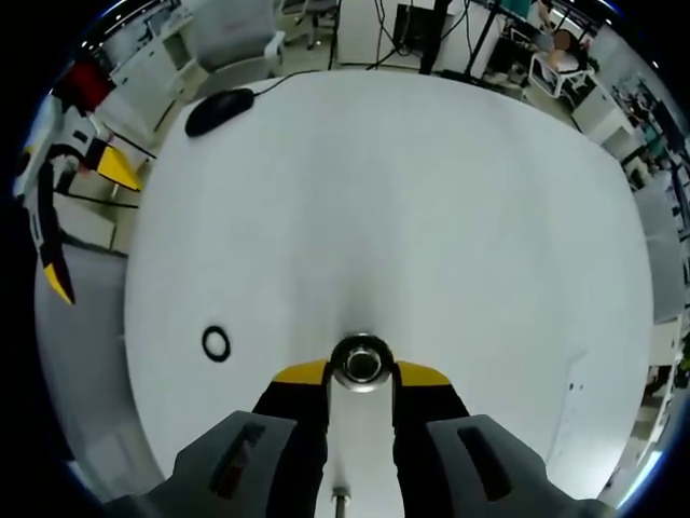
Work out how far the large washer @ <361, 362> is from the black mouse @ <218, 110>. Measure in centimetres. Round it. The distance is about 33 centimeters.
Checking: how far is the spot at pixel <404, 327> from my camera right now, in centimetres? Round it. 18 centimeters, roughly.
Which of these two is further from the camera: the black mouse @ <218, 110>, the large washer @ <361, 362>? That would be the black mouse.
